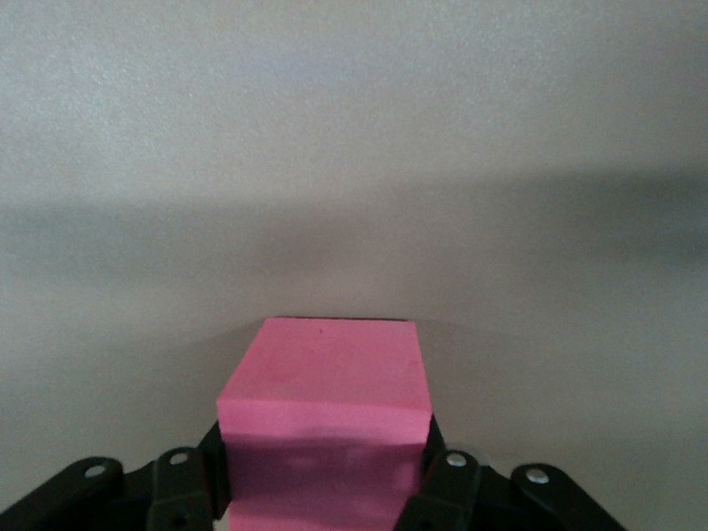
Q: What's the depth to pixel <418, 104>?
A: roughly 15.3 centimeters
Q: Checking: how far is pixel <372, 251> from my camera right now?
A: roughly 16.8 centimeters
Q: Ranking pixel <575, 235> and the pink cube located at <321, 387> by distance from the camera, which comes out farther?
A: pixel <575, 235>
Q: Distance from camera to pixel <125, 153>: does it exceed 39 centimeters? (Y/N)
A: N
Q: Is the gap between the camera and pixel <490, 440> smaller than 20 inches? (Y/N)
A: Y
